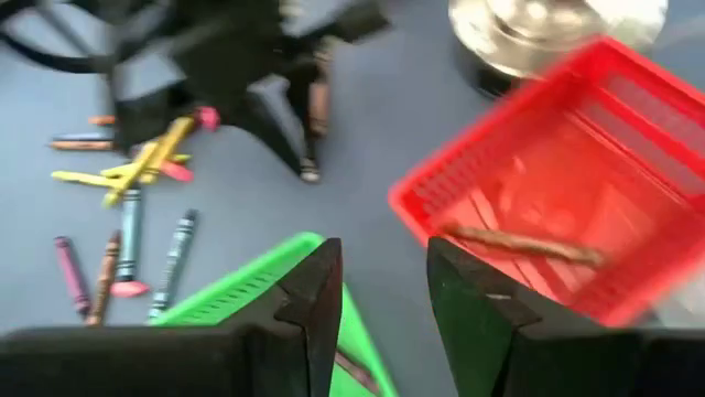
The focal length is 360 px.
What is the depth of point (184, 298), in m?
0.276
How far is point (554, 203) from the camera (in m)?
0.223
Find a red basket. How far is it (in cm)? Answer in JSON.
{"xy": [574, 169], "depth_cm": 22.6}
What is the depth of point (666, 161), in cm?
20.3
